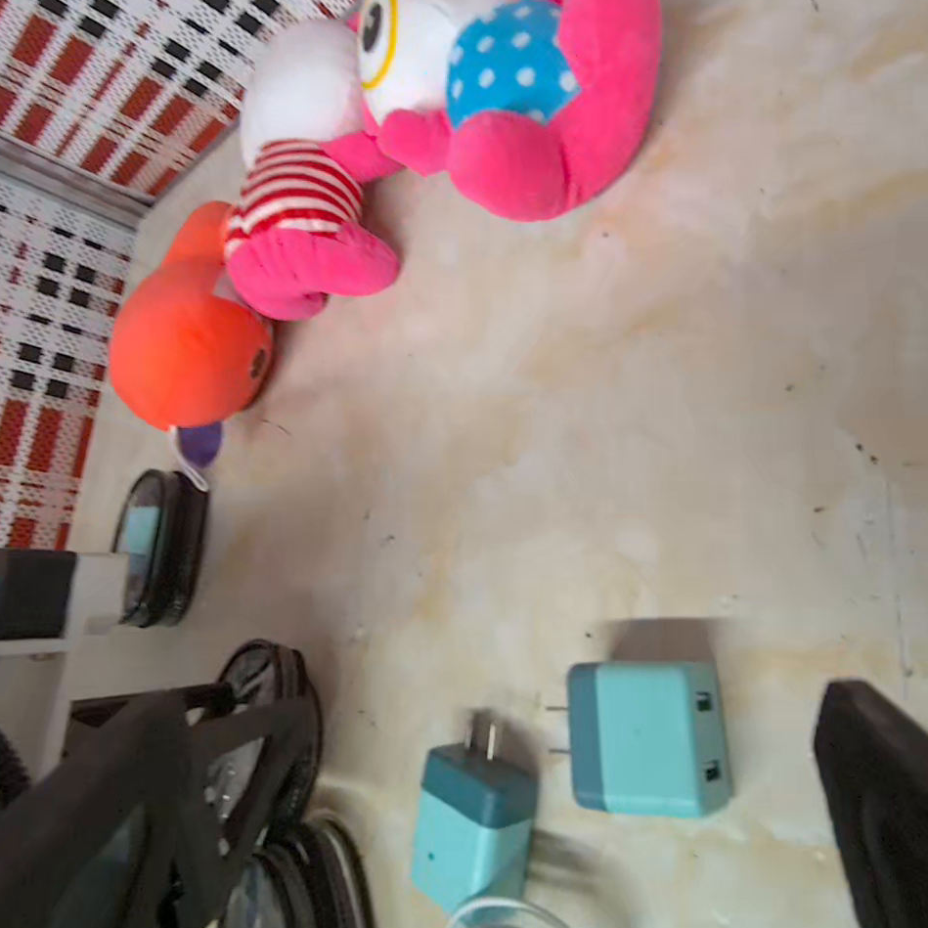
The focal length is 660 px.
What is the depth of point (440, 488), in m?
0.338
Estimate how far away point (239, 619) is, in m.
0.431
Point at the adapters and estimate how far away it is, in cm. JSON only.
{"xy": [471, 820], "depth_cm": 24.0}
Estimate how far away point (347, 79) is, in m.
0.411
